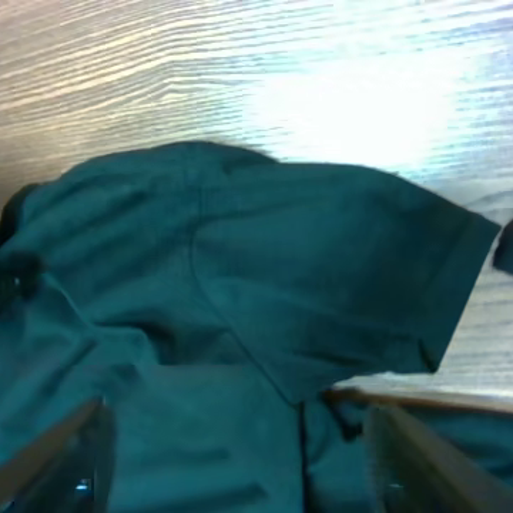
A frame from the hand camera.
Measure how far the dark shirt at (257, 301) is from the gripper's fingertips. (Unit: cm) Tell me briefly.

Approximately 20.9 centimeters.

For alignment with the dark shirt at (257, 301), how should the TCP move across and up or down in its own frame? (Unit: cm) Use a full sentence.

Move the gripper 1.1 centimeters to the right and 8.2 centimeters down.

